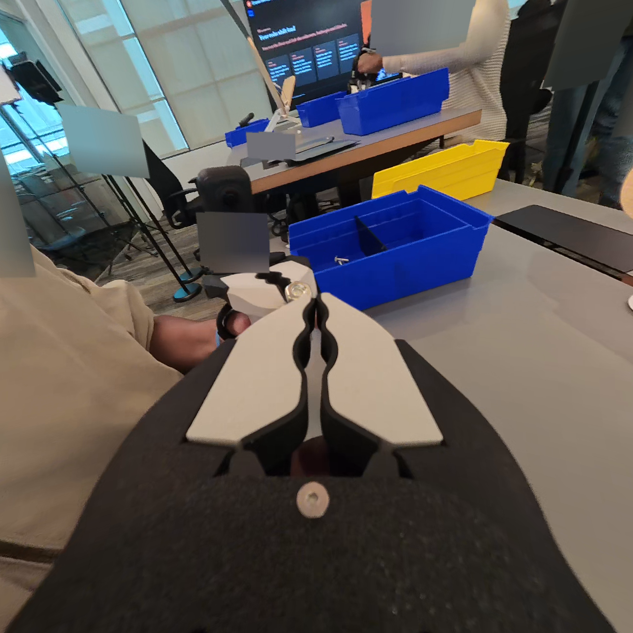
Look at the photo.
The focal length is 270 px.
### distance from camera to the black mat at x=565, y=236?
Close to 0.471 m.

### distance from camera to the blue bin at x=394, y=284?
Close to 0.418 m.

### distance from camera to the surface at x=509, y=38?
Close to 1.109 m.

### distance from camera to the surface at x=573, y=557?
Close to 0.193 m.

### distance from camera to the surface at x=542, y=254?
Close to 0.451 m.

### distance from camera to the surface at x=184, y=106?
Close to 3.978 m.

